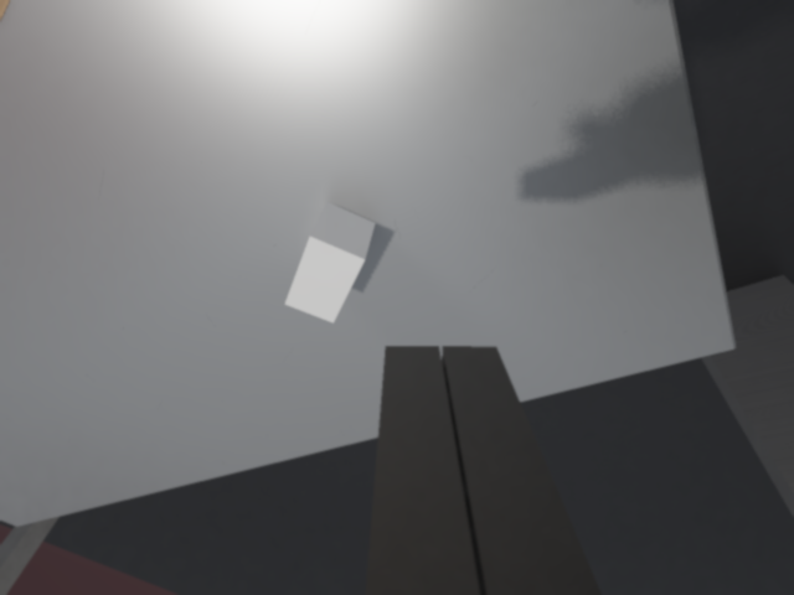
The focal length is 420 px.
- distance, fingertips to the spot at pixel <403, 237>: 16 centimeters.
- the block side-to-side offset relative to the gripper: Left by 5 centimeters.
- the spot at pixel <144, 53> vertical alignment error from the gripper axis, hand camera: Up by 9 centimeters.
